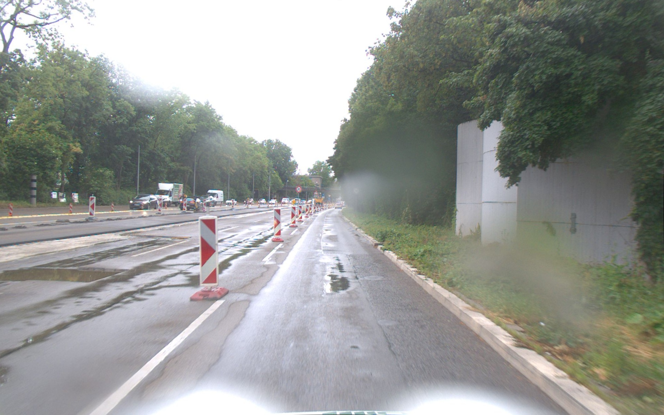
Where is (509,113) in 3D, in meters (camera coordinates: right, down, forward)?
(3.52, -1.78, 11.43)

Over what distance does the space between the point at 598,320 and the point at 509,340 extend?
5.28ft

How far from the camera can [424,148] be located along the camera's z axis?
1103 inches

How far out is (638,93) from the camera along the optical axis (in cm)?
1029

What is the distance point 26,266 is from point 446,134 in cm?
2067

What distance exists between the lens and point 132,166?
232 feet

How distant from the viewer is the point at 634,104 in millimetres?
10261

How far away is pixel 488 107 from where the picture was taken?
41.4 feet

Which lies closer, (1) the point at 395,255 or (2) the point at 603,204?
(2) the point at 603,204

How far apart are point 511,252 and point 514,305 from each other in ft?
19.9

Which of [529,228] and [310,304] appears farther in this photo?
[529,228]

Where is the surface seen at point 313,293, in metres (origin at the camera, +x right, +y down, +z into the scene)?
(-0.42, 1.47, 9.70)

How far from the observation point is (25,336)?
20.6 feet

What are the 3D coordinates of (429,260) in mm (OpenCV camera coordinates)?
(2198, 1296, 13366)

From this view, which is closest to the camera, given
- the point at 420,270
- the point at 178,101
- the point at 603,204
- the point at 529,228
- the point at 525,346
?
the point at 525,346

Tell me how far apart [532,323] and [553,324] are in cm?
59

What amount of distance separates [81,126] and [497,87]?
56375mm

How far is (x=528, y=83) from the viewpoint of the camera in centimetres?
1091

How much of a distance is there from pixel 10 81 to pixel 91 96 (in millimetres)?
18215

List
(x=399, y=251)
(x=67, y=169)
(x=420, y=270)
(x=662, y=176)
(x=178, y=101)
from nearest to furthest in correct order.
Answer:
(x=662, y=176) < (x=420, y=270) < (x=399, y=251) < (x=67, y=169) < (x=178, y=101)

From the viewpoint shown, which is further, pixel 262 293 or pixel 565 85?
pixel 565 85

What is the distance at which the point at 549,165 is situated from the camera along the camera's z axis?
12606 mm

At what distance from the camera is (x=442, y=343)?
638 centimetres
